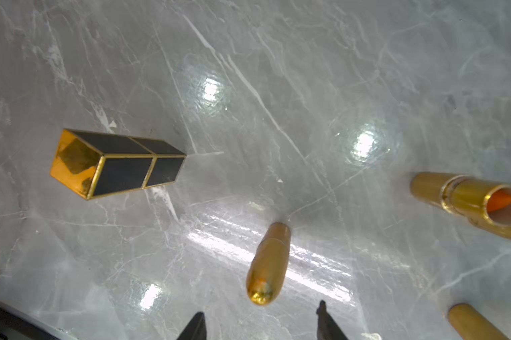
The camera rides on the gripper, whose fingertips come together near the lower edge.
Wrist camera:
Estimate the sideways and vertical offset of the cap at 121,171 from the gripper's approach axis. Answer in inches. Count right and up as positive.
[-2.8, 1.9]
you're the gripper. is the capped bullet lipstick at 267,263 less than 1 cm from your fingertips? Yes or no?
No.
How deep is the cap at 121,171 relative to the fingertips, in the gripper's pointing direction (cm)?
4.4
